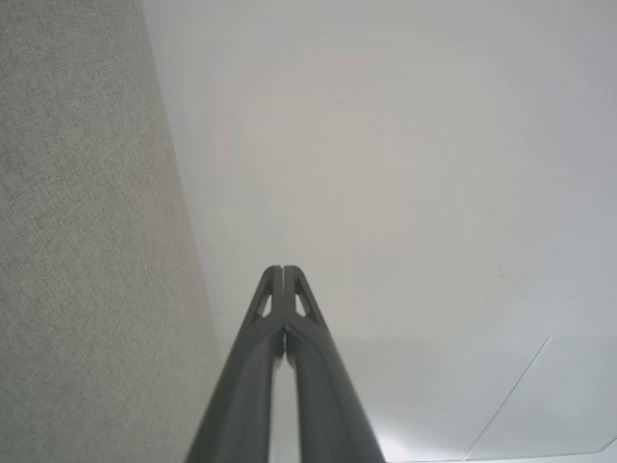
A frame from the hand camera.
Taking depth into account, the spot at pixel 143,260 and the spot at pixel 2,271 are 0.130 meters apart.
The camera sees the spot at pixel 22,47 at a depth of 0.140 meters.
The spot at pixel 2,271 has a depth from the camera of 0.132 meters.
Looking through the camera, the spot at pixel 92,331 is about 0.193 meters away.
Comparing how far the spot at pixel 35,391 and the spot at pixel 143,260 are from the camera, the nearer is the spot at pixel 35,391.
